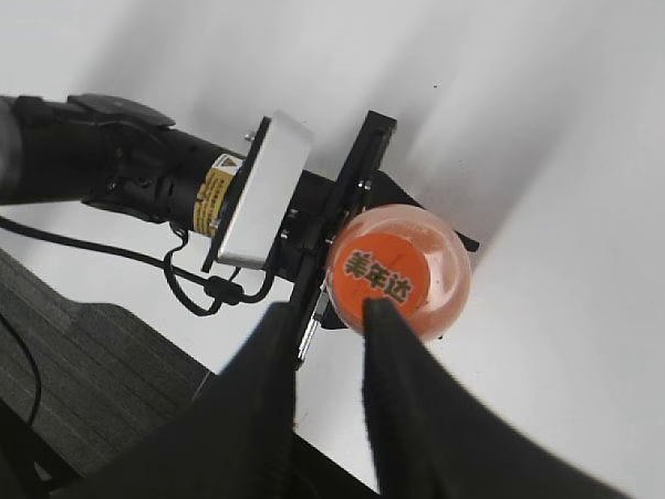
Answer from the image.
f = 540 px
Depth to the cap at (384, 273), please. Roughly is fine. Say it as you would aloud.
Answer:
One hundred sixty-nine millimetres.
Is point (575, 416) out past 300 millimetres from the camera? Reply YES or NO.
Answer:
YES.
Which is the closer of the two, point (69, 128) or point (86, 375)?
Answer:
Point (69, 128).
Say whether point (511, 28) is located less than 710 millimetres from the camera that shot this. Reply YES or NO.
Answer:
YES.
What's the distance from my viewpoint to point (342, 47)? Roughly is fine. Say it as you would aloud.
Answer:
Four hundred twenty millimetres.
